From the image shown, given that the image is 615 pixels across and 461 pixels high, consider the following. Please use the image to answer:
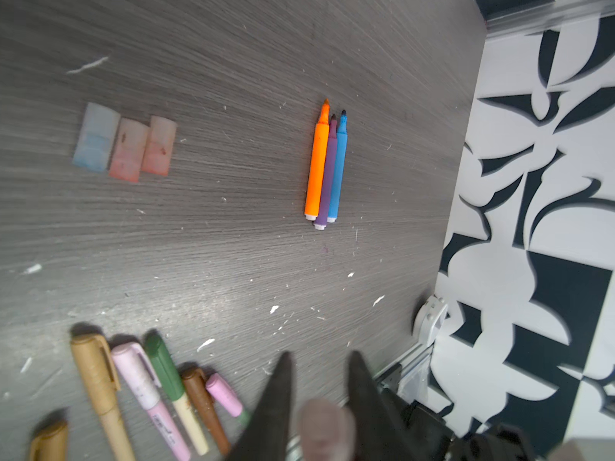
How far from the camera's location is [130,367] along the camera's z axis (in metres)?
0.197

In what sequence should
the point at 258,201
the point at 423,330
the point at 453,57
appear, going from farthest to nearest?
the point at 423,330 > the point at 453,57 > the point at 258,201

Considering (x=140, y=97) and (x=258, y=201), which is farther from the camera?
(x=258, y=201)

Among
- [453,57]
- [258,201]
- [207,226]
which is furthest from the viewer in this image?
[453,57]

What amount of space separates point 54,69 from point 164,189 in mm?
82

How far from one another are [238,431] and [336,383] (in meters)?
0.176

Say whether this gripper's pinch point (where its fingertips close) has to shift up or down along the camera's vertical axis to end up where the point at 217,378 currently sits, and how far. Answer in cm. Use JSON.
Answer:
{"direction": "down", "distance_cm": 8.2}

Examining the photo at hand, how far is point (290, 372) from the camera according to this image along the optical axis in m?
0.089

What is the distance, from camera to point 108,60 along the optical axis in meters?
0.161

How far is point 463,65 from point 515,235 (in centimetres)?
37.7

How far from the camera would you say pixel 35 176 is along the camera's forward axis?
153 millimetres

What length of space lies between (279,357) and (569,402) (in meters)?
0.651

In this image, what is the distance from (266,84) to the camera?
0.232 metres

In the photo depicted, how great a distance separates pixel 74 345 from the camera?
0.572ft

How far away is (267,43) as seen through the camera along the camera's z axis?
0.224m

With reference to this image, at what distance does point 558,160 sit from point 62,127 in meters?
0.780

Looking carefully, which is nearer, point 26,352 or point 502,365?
point 26,352

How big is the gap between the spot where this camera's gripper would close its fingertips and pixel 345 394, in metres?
0.411

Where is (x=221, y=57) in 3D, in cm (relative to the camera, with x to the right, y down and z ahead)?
(-6.8, -12.9, 20.2)

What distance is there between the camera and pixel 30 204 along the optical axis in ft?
0.506

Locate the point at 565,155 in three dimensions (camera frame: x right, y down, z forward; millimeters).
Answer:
(547, -148, 516)

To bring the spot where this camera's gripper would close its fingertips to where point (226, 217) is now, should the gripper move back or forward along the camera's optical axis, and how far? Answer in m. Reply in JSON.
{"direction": "forward", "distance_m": 0.139}

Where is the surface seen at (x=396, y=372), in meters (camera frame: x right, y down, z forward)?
(0.193, 0.284, 0.560)

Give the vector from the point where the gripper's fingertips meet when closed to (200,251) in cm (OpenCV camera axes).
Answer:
(-9.5, -3.1, 13.0)

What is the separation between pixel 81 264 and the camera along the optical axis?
0.576 feet

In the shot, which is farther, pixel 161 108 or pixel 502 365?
pixel 502 365
